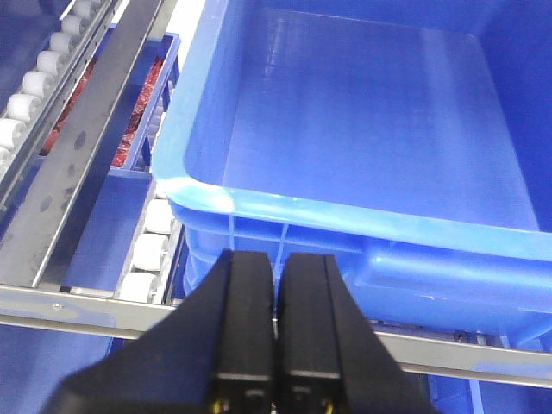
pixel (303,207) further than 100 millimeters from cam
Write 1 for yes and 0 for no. 1
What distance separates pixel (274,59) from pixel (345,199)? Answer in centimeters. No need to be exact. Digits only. 20
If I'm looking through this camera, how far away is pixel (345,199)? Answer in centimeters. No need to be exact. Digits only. 39
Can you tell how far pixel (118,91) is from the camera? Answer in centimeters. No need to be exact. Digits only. 43
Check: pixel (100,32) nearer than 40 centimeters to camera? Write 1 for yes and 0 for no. 0
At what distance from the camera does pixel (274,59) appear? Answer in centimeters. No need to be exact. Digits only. 49
